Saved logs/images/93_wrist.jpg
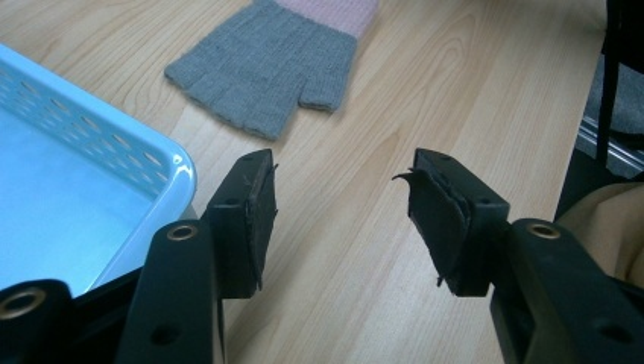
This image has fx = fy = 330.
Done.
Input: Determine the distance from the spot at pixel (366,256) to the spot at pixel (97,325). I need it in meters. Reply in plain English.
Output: The distance separating the spot at pixel (366,256) and the spot at pixel (97,325) is roughly 0.150 m.
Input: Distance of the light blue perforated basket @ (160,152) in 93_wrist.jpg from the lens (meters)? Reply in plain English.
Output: From the lens, the light blue perforated basket @ (160,152) in 93_wrist.jpg is about 0.117 m away.
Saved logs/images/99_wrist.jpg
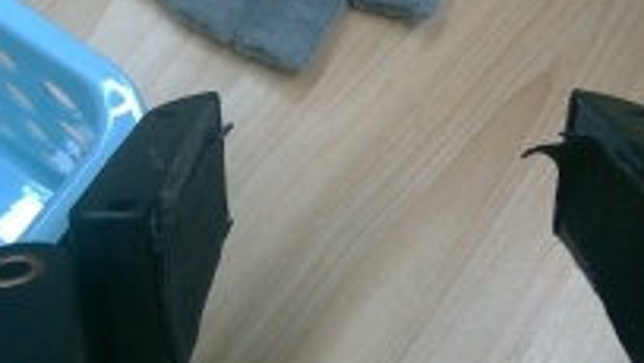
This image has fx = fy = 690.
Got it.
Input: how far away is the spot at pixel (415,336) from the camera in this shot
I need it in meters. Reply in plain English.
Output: The distance between the camera and the spot at pixel (415,336) comes out to 0.193 m.
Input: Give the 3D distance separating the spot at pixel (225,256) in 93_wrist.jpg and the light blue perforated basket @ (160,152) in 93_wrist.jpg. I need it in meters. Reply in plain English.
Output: As the crow flies, the spot at pixel (225,256) in 93_wrist.jpg to the light blue perforated basket @ (160,152) in 93_wrist.jpg is 0.056 m.
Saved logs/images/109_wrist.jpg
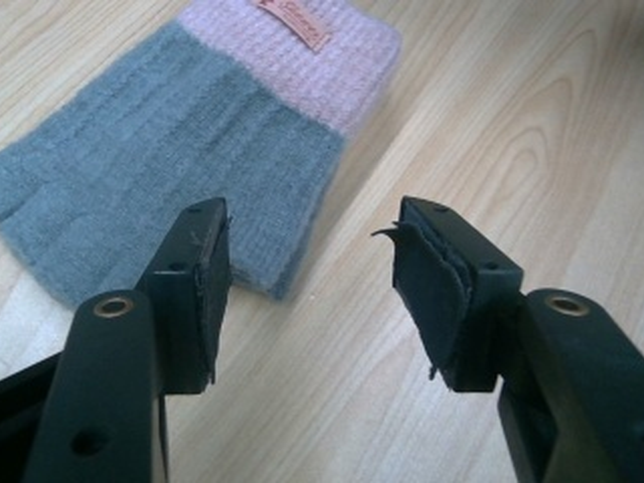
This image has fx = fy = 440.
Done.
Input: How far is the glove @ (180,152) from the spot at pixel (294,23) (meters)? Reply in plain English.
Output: The spot at pixel (294,23) lies at a distance from the glove @ (180,152) of about 0.065 m.
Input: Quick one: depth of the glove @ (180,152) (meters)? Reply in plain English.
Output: In camera coordinates, the glove @ (180,152) has a depth of 0.158 m.
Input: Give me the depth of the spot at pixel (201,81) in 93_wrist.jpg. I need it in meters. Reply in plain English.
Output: The spot at pixel (201,81) in 93_wrist.jpg sits 0.221 m from the camera.
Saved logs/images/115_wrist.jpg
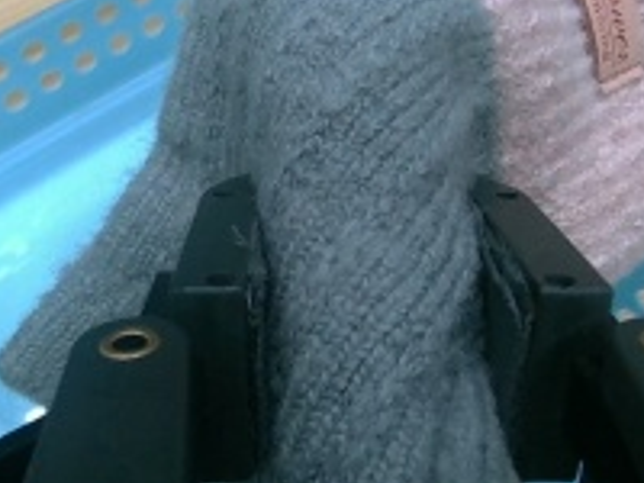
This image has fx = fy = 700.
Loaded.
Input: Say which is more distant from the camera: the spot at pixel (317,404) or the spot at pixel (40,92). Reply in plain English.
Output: In terms of distance to the camera, between the spot at pixel (317,404) and the spot at pixel (40,92) the larger belongs to the spot at pixel (40,92).
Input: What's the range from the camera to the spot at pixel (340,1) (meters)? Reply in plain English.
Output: The spot at pixel (340,1) is at a depth of 0.092 m.
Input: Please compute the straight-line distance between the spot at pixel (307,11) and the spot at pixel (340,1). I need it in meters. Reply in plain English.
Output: Taking depth into account, the spot at pixel (307,11) and the spot at pixel (340,1) are 0.005 m apart.
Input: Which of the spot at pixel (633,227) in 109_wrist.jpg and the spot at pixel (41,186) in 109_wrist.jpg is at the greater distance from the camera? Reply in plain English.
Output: Between the spot at pixel (633,227) in 109_wrist.jpg and the spot at pixel (41,186) in 109_wrist.jpg, the object deeper in the scene is the spot at pixel (633,227) in 109_wrist.jpg.
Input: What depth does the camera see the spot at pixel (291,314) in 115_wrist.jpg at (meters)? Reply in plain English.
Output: The camera depth at the spot at pixel (291,314) in 115_wrist.jpg is 0.089 m.
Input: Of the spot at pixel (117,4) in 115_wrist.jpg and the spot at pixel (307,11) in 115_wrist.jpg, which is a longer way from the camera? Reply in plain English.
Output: Of the spot at pixel (117,4) in 115_wrist.jpg and the spot at pixel (307,11) in 115_wrist.jpg, the one farther from the camera is the spot at pixel (117,4) in 115_wrist.jpg.
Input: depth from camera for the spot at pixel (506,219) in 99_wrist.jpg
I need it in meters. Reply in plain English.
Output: In camera coordinates, the spot at pixel (506,219) in 99_wrist.jpg has a depth of 0.209 m.
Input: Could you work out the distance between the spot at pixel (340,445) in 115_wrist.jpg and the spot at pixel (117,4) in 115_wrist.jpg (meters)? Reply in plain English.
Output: The direct distance between the spot at pixel (340,445) in 115_wrist.jpg and the spot at pixel (117,4) in 115_wrist.jpg works out to 0.218 m.
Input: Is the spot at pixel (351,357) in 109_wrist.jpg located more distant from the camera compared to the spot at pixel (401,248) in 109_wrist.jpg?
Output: yes
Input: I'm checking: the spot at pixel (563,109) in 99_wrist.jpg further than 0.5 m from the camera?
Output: no
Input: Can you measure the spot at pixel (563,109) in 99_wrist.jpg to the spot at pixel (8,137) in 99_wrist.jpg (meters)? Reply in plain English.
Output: The estimated distance from the spot at pixel (8,137) in 99_wrist.jpg to the spot at pixel (563,109) in 99_wrist.jpg is 0.170 m.
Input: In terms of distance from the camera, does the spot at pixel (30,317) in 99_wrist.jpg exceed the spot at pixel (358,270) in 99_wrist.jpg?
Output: no
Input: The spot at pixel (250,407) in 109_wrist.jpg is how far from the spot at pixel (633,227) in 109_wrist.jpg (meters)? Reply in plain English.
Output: The segment joining the spot at pixel (633,227) in 109_wrist.jpg and the spot at pixel (250,407) in 109_wrist.jpg has a length of 0.176 m.
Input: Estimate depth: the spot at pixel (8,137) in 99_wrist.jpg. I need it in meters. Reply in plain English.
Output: The distance from the camera to the spot at pixel (8,137) in 99_wrist.jpg is 0.183 m.
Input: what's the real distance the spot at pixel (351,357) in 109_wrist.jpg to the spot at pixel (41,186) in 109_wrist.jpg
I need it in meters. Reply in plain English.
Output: The direct distance between the spot at pixel (351,357) in 109_wrist.jpg and the spot at pixel (41,186) in 109_wrist.jpg works out to 0.132 m.
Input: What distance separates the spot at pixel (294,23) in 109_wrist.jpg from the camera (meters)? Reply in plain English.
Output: The distance from the camera to the spot at pixel (294,23) in 109_wrist.jpg is 0.163 m.
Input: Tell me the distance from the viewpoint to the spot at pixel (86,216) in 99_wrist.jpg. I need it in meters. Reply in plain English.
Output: Looking through the camera, the spot at pixel (86,216) in 99_wrist.jpg is about 0.076 m away.
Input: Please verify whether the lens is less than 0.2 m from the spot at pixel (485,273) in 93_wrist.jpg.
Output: yes
